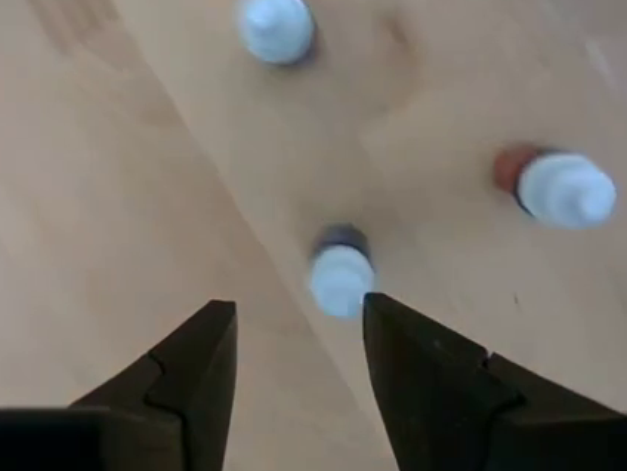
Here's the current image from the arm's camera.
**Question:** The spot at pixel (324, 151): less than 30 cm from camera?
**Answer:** Yes

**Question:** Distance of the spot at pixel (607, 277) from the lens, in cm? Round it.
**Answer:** 15 cm

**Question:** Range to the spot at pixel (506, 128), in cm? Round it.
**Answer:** 15 cm

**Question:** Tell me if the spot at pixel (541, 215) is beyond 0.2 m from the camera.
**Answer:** No

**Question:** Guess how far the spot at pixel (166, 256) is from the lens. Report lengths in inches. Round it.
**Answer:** 7 in

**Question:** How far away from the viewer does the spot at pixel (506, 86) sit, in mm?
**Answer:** 147 mm

